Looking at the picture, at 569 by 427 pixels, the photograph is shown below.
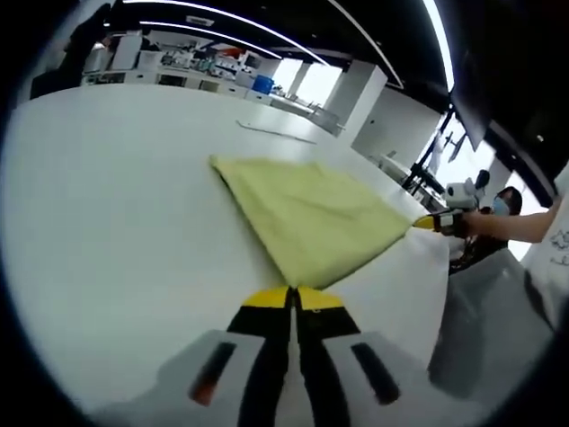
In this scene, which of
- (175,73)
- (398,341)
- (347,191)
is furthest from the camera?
(175,73)

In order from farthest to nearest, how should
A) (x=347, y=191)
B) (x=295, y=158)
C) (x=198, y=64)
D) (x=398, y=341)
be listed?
(x=198, y=64), (x=295, y=158), (x=347, y=191), (x=398, y=341)

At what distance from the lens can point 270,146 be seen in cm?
40.3

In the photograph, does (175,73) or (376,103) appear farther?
(376,103)

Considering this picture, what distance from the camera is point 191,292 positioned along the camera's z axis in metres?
0.108

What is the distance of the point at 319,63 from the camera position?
16.868 feet

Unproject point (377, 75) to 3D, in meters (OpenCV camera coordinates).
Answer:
(2.291, -3.425, 3.331)

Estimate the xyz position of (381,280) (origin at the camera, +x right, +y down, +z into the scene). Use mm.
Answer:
(115, 80, 195)

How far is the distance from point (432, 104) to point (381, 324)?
5.671 m

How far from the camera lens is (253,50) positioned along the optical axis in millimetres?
5452

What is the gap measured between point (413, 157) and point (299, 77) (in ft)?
16.289

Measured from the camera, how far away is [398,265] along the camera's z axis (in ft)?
0.773

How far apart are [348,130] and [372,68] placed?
1829mm

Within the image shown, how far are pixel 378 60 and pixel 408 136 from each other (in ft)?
7.059

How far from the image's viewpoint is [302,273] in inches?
6.11

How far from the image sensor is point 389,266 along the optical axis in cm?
22.5

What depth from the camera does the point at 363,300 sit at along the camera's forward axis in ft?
0.527

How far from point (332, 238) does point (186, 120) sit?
1.250 ft

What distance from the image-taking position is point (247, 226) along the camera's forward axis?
0.590 ft

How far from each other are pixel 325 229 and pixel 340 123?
4.691 m

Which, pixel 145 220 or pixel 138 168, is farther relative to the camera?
pixel 138 168

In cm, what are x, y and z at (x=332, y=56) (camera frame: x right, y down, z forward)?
(140.4, -477.9, 414.8)

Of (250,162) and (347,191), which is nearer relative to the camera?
(250,162)
